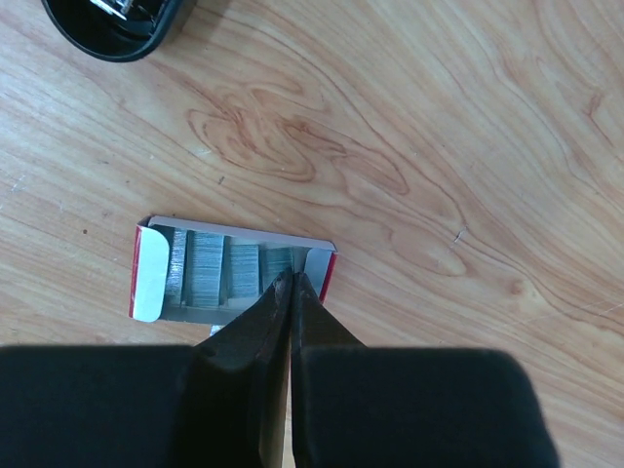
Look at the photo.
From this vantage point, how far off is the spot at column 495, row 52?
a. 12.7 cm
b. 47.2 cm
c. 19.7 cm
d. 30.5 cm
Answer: a.
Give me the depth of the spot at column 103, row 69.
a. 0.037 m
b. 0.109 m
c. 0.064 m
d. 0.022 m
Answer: b.
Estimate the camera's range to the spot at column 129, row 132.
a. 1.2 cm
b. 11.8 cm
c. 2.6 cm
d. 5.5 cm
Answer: b.
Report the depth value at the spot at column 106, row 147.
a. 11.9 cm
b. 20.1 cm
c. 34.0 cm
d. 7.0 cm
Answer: a.
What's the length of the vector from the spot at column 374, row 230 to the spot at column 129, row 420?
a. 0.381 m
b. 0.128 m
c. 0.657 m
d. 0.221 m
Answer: b.
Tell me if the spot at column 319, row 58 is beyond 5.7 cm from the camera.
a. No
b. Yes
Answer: b.
